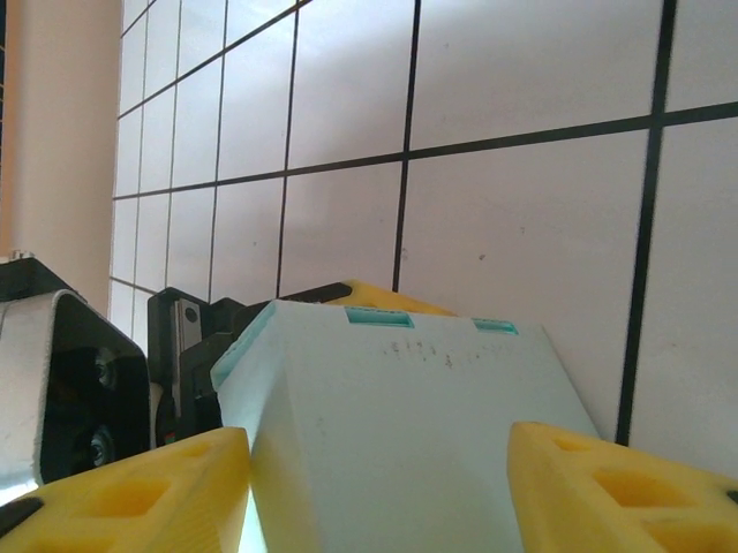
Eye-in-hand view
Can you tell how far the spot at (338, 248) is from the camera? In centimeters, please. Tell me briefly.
The estimated depth of the spot at (338, 248) from the camera is 23.9 cm.
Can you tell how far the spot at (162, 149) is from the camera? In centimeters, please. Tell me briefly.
The estimated depth of the spot at (162, 149) from the camera is 44.5 cm.
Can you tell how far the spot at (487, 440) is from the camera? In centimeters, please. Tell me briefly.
The estimated depth of the spot at (487, 440) from the camera is 10.7 cm.
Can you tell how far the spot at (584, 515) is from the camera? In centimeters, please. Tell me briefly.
The estimated depth of the spot at (584, 515) from the camera is 6.2 cm.
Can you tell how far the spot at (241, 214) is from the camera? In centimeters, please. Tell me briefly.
The estimated depth of the spot at (241, 214) from the camera is 31.9 cm.
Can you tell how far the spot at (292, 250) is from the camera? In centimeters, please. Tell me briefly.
The estimated depth of the spot at (292, 250) from the camera is 27.1 cm.
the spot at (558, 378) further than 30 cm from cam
no
